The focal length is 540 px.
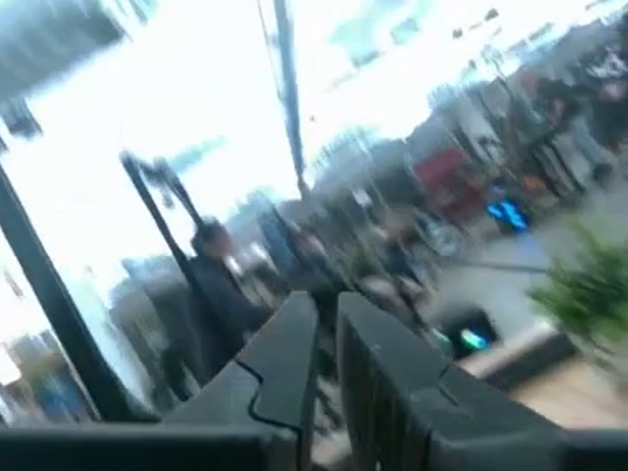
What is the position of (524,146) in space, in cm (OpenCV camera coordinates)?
(159.8, -68.2, 417.2)

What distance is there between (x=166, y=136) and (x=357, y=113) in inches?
54.05

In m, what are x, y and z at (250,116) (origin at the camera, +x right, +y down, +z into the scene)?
(-0.443, -0.824, 3.670)

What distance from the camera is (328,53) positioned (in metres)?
3.766

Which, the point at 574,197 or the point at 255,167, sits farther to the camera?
the point at 574,197

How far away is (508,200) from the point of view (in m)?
4.178

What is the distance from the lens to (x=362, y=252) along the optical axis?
12.814 ft

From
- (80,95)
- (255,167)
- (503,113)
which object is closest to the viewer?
(80,95)

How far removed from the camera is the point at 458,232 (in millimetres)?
4092

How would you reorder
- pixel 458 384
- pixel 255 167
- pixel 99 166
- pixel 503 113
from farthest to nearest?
pixel 503 113, pixel 255 167, pixel 99 166, pixel 458 384

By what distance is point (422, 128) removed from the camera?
4.010m

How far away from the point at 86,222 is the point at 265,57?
4.883 ft

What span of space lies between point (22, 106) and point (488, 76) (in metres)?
3.184

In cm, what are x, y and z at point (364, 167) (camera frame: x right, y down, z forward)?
(36.0, -49.5, 392.2)

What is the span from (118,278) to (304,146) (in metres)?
1.564

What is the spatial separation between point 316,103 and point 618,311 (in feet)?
11.186

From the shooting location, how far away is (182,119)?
346.1cm

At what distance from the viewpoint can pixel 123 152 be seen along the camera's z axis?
321.9 cm

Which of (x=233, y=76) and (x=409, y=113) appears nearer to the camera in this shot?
(x=233, y=76)

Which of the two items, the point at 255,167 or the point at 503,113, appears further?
the point at 503,113

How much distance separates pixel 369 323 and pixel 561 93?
15.107 feet

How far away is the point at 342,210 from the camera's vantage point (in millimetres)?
3881

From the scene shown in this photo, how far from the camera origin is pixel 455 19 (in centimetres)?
392.3
